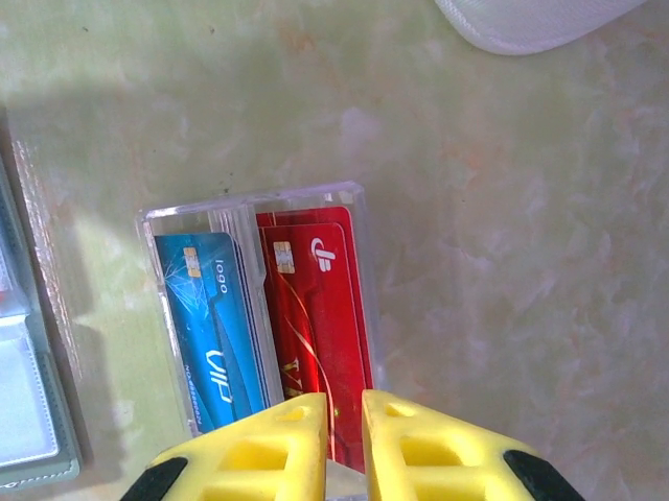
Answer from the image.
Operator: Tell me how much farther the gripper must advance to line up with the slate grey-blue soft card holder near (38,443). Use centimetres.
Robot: 5.1
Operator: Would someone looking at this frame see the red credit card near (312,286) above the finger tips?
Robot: yes
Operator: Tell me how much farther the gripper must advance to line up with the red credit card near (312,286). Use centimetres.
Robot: 4.0
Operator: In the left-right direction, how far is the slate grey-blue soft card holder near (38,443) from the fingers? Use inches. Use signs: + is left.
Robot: 5.1
